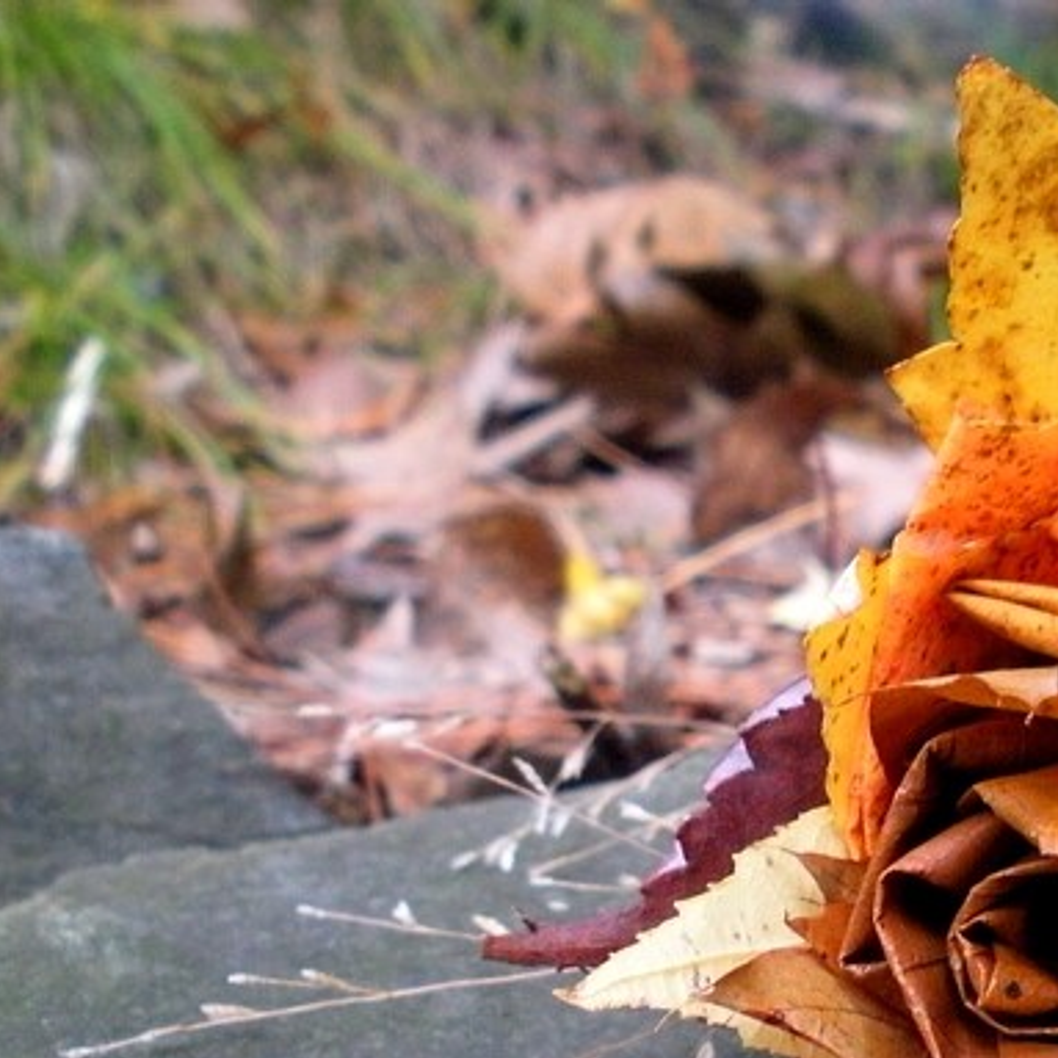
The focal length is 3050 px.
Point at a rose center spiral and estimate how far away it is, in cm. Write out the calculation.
Location: (1034, 948)
Edge pixels: (1028, 1034), (1040, 860)
Size in the image = √((1040 - 1028)² + (1034 - 860)²) = 174 px
Actual size ≈ 1.5 cm
Depth = focal length · actual size / size in the image = 3050 · 1.5 / 174 = 26.3 cm
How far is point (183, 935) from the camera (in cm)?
34.6
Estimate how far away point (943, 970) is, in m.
0.258
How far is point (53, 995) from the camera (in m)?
0.328
